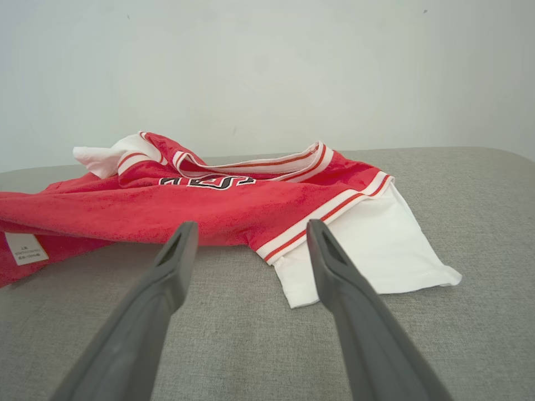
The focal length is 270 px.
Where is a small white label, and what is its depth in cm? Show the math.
Position in the image: (27, 249)
Edges: (11, 251), (37, 241)
Size in the image = √((37 − 11)² + (251 − 241)²) = 28 px
Real size ≈ 2.3 cm
Depth = focal length × real size / size in the image = 270 × 2.3 / 28 = 22.2 cm
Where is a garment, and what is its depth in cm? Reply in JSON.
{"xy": [151, 188], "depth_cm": 25.1}
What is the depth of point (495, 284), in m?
0.205
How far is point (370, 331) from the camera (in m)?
0.067
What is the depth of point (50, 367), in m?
0.188
